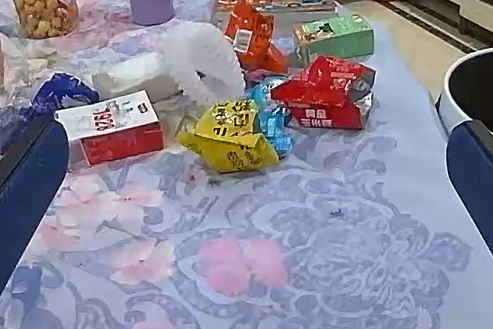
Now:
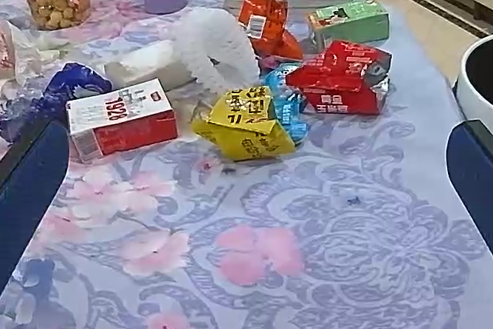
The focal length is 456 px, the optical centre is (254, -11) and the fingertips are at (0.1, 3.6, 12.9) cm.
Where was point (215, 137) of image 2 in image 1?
[201, 149]
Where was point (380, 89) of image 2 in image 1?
[363, 105]
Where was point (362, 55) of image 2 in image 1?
[347, 71]
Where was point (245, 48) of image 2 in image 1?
[231, 62]
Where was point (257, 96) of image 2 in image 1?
[242, 110]
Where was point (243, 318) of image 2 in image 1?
[228, 326]
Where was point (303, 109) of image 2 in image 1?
[288, 123]
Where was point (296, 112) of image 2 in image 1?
[280, 125]
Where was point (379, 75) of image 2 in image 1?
[363, 91]
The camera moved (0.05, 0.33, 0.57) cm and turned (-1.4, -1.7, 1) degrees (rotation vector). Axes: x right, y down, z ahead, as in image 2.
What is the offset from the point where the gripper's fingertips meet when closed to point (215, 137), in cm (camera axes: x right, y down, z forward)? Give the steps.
Match in image 1: (201, 149)
Lens distortion: small
With the camera's turn undone = (201, 149) rotated by (1.4, 1.7, -1) degrees = (218, 137)
Parallax in x = 218 − 215 = 3 px, too small to triangulate
Estimated depth ≈ 31.0 cm
Right of the camera ≈ -2.8 cm
Down from the camera ≈ 10.5 cm
Offset = (right, down, depth) − fingertips = (-2.8, 10.5, 31.0) − (0.1, 3.6, 12.9) = (-2.9, 6.9, 18.1) cm
Between the fingers? no
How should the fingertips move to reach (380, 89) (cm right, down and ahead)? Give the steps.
Match in image 1: (363, 105)
Lens distortion: small
With the camera's turn undone = (363, 105) rotated by (1.4, 1.7, -1) degrees = (379, 92)
Parallax in y = 92 − 89 = 3 px, too small to triangulate
Estimated depth ≈ 34.9 cm
Right of the camera ≈ 10.0 cm
Down from the camera ≈ 8.0 cm
Offset = (right, down, depth) − fingertips = (10.0, 8.0, 34.9) − (0.1, 3.6, 12.9) = (9.9, 4.4, 22.0) cm
Between the fingers? no
